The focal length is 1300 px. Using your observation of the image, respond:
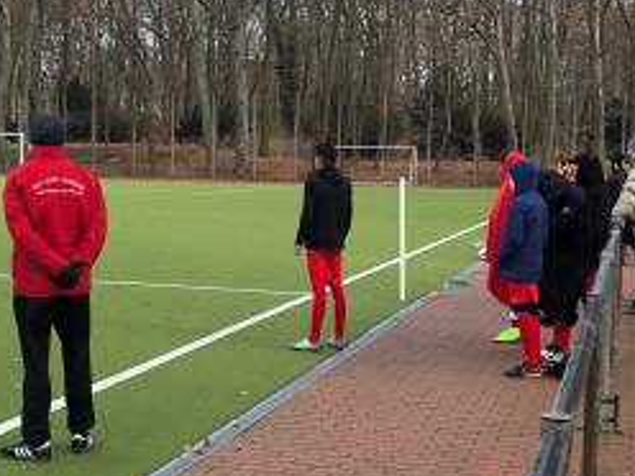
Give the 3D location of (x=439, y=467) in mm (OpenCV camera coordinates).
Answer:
(671, 1272, 7277)

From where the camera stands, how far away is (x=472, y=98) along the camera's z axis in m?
69.4

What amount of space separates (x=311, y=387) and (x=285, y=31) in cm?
6131

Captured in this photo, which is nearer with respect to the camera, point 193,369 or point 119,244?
point 193,369

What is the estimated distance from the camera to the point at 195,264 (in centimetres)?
1884

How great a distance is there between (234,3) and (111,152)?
11158mm

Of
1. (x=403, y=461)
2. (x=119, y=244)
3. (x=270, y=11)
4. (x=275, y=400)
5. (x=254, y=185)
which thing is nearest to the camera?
(x=403, y=461)

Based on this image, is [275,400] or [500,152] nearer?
[275,400]

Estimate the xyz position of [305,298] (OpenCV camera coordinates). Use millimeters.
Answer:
(-140, 705, 15279)

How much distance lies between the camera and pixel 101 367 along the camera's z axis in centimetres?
1021

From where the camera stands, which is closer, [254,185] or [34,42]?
[254,185]

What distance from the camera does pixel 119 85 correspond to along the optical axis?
251 feet

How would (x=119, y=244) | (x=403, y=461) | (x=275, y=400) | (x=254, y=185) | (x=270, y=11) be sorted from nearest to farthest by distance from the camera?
(x=403, y=461), (x=275, y=400), (x=119, y=244), (x=254, y=185), (x=270, y=11)

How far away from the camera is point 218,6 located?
204ft

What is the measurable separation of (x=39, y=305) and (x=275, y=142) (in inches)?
2464

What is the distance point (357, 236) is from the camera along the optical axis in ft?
82.5

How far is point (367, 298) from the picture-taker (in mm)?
15431

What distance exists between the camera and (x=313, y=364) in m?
10.6

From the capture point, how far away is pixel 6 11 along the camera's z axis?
207 feet

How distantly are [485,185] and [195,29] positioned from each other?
55.4 ft

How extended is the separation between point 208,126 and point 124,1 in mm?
10748

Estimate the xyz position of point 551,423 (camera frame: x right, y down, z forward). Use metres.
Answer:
(0.51, 0.40, 2.87)

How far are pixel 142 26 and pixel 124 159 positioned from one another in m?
8.74
